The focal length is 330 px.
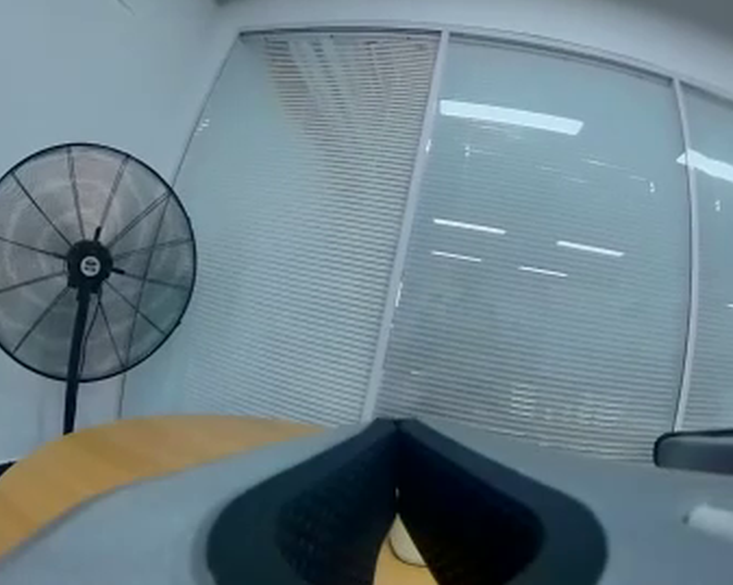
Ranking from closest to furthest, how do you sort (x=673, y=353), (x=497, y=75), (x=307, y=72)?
1. (x=673, y=353)
2. (x=497, y=75)
3. (x=307, y=72)

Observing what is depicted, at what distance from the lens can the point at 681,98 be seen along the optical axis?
0.949 meters

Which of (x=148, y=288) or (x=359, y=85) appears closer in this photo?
(x=148, y=288)

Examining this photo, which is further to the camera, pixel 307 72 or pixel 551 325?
pixel 307 72

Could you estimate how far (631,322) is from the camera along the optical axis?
3.107 feet

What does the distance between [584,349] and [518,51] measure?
50.21 inches

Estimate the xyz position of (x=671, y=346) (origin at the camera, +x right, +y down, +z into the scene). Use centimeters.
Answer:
(108.0, 22.2, 90.4)

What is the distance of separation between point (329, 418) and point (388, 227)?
703 millimetres

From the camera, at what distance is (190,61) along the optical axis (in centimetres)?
142.6

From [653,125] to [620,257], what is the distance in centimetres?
65.0

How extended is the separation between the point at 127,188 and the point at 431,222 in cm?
109.4

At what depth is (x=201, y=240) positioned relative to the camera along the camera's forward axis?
1301 mm

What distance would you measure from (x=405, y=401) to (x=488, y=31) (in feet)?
5.186

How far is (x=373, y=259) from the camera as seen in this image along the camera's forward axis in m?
1.150

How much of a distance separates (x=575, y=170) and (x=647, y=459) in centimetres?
109.8

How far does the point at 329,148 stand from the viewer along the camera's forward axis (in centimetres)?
123.8

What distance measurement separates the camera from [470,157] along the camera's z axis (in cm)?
112.2

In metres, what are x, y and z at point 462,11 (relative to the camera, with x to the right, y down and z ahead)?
(0.434, -1.317, 1.187)

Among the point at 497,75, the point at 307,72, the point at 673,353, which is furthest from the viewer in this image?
the point at 307,72

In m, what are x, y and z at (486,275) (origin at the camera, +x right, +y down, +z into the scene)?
(0.405, -0.056, 1.069)

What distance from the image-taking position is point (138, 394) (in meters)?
1.283

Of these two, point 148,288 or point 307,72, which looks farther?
point 307,72

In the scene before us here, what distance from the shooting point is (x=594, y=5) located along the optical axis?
1.063 metres
